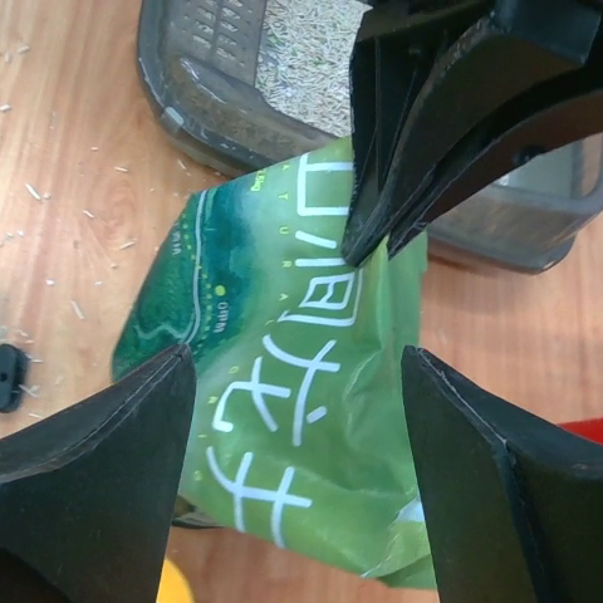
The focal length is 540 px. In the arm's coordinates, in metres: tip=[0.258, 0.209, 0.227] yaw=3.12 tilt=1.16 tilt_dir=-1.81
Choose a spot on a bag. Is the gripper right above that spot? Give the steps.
Bag: pixel (313, 366)
Going straight down, the gripper lands at: (221, 378)
Gap right in the image ≈ 0.023 m
Gap up in the image ≈ 0.002 m
Image right, in the arm's axes = (cos(yaw), sin(yaw)) = (cos(3.12), sin(3.12)) = (-1.000, 0.022)
Image up, in the arm's axes = (-sin(yaw), cos(yaw)) = (-0.022, -1.000)
Move = gap right × image right + gap up × image up = 0.023 × (-1.000, 0.022) + 0.002 × (-0.022, -1.000) = (-0.023, -0.001) m
Target = tip + move = (0.258, 0.209) + (-0.023, -0.001) = (0.235, 0.208) m
Length of the move = √((-0.023)² + (-0.001)²) = 0.023 m
Lined up (within 0.02 m)? 0.023 ≥ 0.02, so no
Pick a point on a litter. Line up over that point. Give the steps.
Litter: pixel (313, 50)
Going straight down, the gripper lands at: (221, 378)
Gap right in the image ≈ 0.114 m
Gap up in the image ≈ 0.277 m
Image right, in the arm's axes = (cos(yaw), sin(yaw)) = (cos(3.12), sin(3.12)) = (-1.000, 0.022)
Image up, in the arm's axes = (-sin(yaw), cos(yaw)) = (-0.022, -1.000)
Move = gap right × image right + gap up × image up = 0.114 × (-1.000, 0.022) + 0.277 × (-0.022, -1.000) = (-0.120, -0.274) m
Target = tip + move = (0.258, 0.209) + (-0.120, -0.274) = (0.138, -0.065) m
Length of the move = √((-0.120)² + (-0.274)²) = 0.299 m
Lined up to begin with (within 0.02 m)? 0.299 ≥ 0.02, so no
